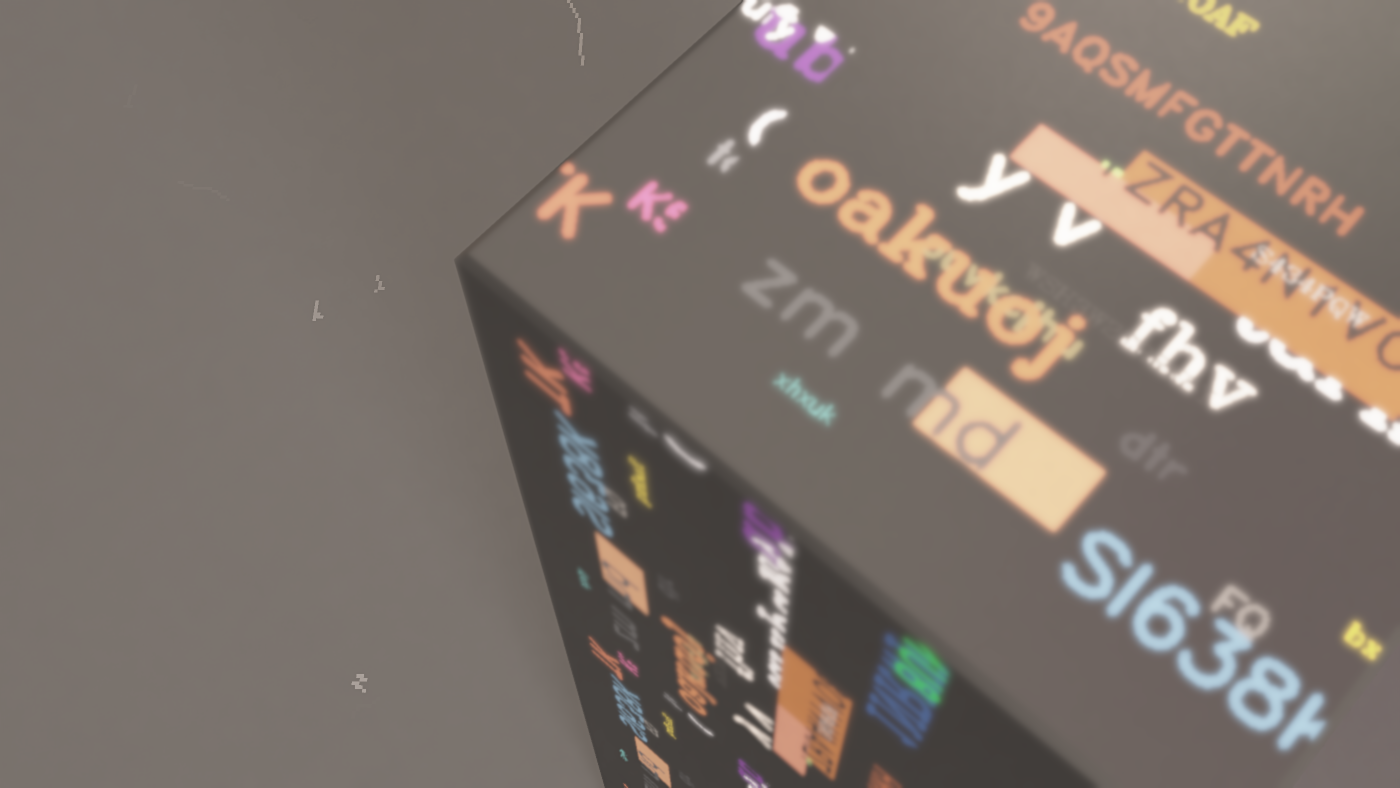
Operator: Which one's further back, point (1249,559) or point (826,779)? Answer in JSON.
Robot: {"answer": "point (826,779)"}
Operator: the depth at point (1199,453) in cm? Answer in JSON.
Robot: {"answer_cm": 11.9}
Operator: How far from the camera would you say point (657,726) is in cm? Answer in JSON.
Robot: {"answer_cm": 20.8}
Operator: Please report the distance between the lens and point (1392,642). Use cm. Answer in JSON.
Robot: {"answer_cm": 11.3}
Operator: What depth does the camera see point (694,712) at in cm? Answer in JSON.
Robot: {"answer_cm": 18.6}
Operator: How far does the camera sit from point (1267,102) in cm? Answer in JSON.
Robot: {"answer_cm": 13.3}
